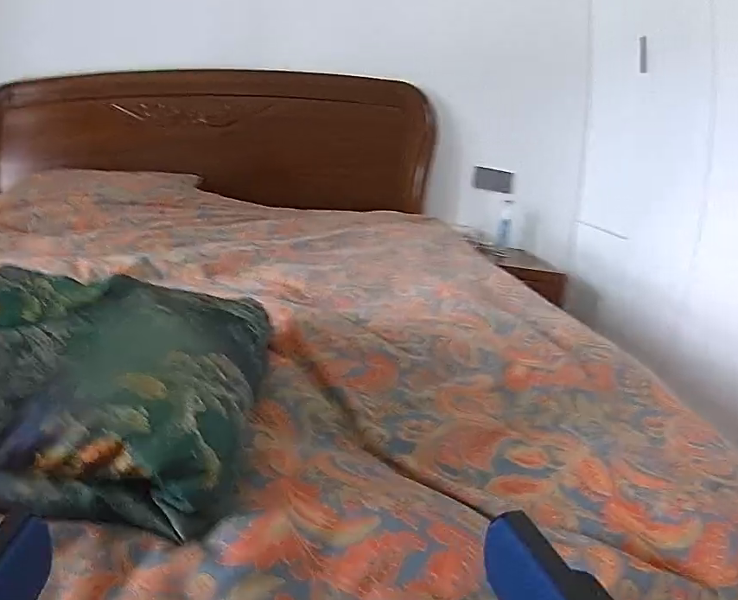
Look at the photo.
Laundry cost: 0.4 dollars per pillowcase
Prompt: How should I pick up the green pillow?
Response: Grip its edge and lift gently.

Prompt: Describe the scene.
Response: This is a bedroom with white walls and a large bed that has a carved wooden headboard and a floral bedspread. A dark green patterned cushion lies on the bed, and a small nightstand with a bottle on it stands beside it. Blue gripper tips show at the bottom edge.

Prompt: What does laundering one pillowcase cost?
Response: It costs 0.4 dollars per pillowcase.

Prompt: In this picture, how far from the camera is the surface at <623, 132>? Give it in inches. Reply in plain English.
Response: Approximately 74.0 inches.

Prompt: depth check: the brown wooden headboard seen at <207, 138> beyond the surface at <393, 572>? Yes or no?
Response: yes

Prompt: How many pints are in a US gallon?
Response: There are 8 pints in a US gallon.

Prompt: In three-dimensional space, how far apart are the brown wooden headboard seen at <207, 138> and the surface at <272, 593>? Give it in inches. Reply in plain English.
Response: Somewhere around 68.0 inches.

